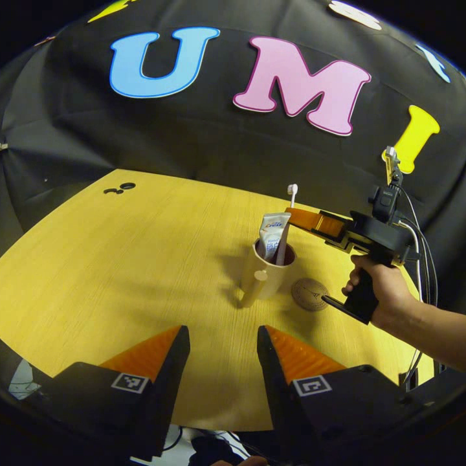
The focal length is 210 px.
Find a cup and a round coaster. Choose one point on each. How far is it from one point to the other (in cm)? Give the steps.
Cup: pixel (252, 285), depth ≈ 30.2 cm
Round coaster: pixel (307, 288), depth ≈ 41.6 cm
Difference across the image ≈ 14.4 cm
Depth difference = 41.6 - 30.2 = 11.4 cm
Distance = √(difference across the image² + depth difference²) = √(14.4² + 11.4²) = 18.4 cm
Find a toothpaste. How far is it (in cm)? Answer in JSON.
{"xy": [276, 221], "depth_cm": 31.3}
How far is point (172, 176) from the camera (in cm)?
72.9
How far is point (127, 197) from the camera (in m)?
0.58
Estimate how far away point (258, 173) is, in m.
0.65
